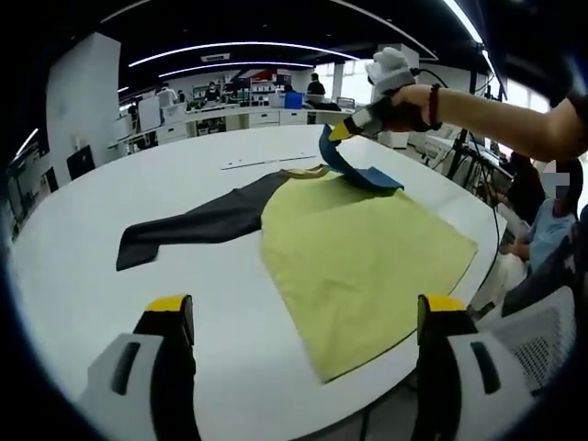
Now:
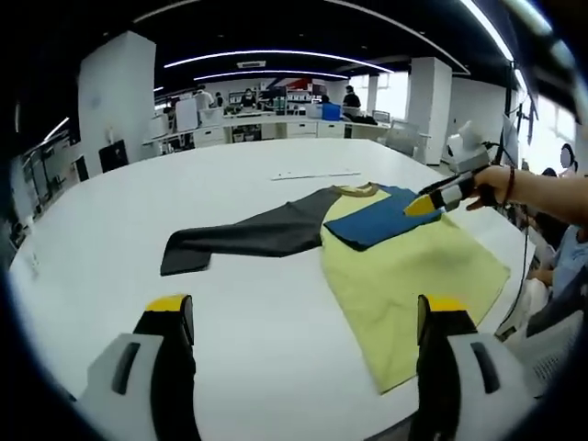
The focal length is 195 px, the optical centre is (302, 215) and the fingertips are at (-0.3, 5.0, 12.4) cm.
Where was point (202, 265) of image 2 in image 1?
[151, 257]
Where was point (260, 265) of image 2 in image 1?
[203, 252]
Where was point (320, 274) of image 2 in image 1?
[258, 257]
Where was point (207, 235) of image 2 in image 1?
[156, 228]
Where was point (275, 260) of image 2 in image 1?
[216, 246]
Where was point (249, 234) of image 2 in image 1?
[194, 223]
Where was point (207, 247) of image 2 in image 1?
[155, 239]
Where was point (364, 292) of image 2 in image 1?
[303, 272]
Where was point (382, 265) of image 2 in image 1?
[323, 242]
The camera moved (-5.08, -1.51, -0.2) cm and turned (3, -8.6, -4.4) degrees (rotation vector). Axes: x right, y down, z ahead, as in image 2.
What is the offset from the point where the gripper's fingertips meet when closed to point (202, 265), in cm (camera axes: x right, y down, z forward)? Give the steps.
In image 1: (151, 257)
Lens distortion: too large to triangulate
Depth ≈ 25.8 cm
Right of the camera ≈ -15.1 cm
Down from the camera ≈ 7.5 cm
From the fingertips = (right, down, depth) - fingertips = (-15.1, 7.5, 25.8) - (-0.3, 5.0, 12.4) = (-14.8, 2.5, 13.4) cm
Between the fingers? no
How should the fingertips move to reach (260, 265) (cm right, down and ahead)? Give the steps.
In image 1: (203, 252)
Lens distortion: too large to triangulate
Depth ≈ 27.4 cm
Right of the camera ≈ -6.2 cm
Down from the camera ≈ 7.3 cm
From the fingertips = (right, down, depth) - fingertips = (-6.2, 7.3, 27.4) - (-0.3, 5.0, 12.4) = (-5.9, 2.3, 15.0) cm
Between the fingers? no
